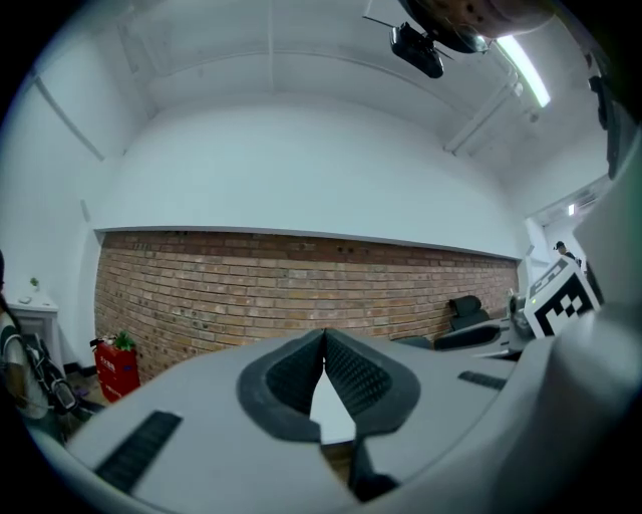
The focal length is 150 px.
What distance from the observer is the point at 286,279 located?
868 mm

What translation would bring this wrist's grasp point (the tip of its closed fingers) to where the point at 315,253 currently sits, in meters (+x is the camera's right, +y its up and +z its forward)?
(-0.050, 0.070, 0.823)

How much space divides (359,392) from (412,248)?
1.216 m

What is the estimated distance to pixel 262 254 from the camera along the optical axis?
87.9 cm

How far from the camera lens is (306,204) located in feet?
2.765

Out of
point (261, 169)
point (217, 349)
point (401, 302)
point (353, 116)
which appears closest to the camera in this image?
point (217, 349)

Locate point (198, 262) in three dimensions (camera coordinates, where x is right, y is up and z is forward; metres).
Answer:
(-0.782, -0.040, 0.799)

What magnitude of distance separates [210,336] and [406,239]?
135.7 cm

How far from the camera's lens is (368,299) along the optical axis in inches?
36.16

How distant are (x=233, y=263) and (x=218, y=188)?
478 mm

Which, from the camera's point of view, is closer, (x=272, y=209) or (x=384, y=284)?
(x=272, y=209)

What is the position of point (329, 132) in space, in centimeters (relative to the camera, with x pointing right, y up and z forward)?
(5.8, 100.8, 102.7)

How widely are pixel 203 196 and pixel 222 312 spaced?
713 mm

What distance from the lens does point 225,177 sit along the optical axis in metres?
0.803

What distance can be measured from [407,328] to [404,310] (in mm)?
132

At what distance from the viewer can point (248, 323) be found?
0.771 metres

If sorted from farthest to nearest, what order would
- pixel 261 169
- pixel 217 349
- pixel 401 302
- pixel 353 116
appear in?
pixel 353 116 → pixel 401 302 → pixel 261 169 → pixel 217 349

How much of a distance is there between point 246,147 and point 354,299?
1.286 metres

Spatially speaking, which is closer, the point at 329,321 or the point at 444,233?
the point at 329,321

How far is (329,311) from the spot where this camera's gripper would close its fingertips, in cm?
80.2

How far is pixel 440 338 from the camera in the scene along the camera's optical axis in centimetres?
17.2

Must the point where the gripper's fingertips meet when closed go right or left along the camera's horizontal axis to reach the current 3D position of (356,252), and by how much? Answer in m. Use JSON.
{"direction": "right", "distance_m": 0.217}

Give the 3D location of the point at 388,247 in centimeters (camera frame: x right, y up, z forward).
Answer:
(47.4, 6.2, 103.0)

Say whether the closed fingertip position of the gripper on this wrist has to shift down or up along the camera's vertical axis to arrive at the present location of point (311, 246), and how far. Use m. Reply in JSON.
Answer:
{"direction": "up", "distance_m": 0.114}

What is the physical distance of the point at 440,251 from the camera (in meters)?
1.120

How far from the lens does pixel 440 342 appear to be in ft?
0.556

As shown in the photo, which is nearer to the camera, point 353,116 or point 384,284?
point 384,284
